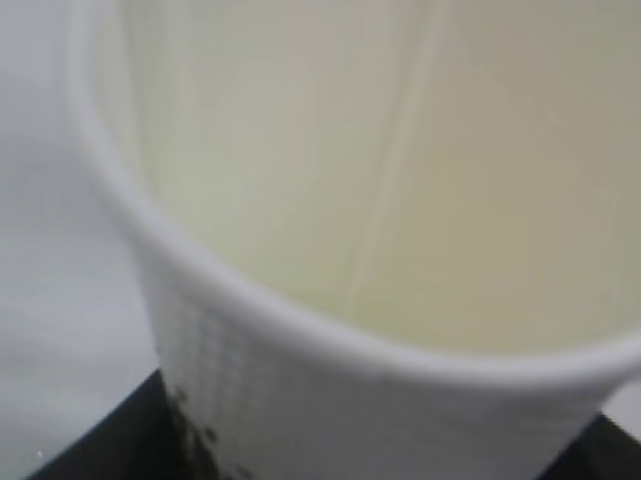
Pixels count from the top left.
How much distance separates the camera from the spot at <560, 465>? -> 0.093 meters.
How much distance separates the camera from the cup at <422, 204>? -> 0.128 meters.
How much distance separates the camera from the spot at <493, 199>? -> 0.116 meters.
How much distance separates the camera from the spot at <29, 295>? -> 0.253 meters.
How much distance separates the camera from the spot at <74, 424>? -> 0.218 meters.
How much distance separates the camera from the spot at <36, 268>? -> 0.263 meters.
